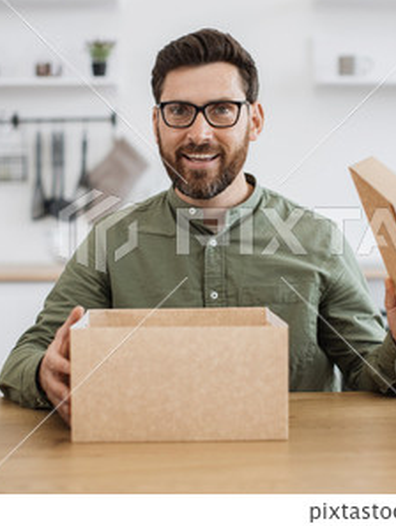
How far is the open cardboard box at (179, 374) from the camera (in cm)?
109.5
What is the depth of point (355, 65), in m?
3.549
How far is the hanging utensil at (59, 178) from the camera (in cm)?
365.0
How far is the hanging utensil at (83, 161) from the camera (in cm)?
365.6
